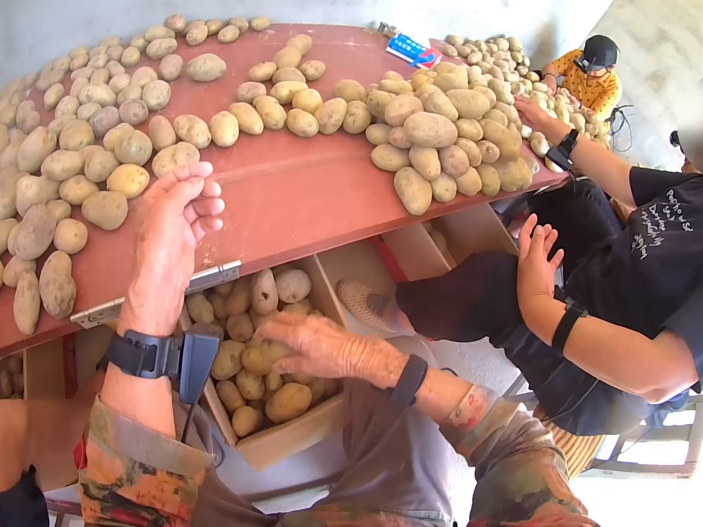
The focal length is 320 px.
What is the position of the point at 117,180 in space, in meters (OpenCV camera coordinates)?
(-0.343, -0.123, 0.372)

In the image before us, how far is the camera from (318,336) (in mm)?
356

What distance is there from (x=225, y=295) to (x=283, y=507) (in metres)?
0.499

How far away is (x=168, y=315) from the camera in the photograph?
0.234m

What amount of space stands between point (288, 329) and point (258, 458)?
0.319 m

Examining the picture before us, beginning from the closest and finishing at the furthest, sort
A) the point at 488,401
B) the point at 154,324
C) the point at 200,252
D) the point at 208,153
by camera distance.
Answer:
the point at 154,324, the point at 488,401, the point at 200,252, the point at 208,153

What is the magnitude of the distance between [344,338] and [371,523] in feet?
0.823

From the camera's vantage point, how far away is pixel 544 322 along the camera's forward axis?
15.47 inches

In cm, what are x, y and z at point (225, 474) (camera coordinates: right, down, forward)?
(-29.1, 49.2, 59.5)

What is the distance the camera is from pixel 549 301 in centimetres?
39.6

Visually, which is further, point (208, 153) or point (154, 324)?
point (208, 153)

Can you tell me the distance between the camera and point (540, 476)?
0.670ft

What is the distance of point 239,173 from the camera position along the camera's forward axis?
487 millimetres

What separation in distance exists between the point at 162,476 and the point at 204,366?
0.364ft

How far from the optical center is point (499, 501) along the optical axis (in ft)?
0.724

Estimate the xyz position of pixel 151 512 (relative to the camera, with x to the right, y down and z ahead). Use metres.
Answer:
(-0.165, 0.207, 0.168)

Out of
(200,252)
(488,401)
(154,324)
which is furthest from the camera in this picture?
(200,252)

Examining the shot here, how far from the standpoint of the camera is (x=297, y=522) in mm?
301

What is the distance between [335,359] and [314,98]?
46.8cm

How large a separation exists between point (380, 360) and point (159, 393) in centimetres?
22.8

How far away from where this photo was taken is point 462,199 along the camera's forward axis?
0.598 metres

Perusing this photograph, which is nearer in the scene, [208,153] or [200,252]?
[200,252]

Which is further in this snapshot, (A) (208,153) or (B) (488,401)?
(A) (208,153)
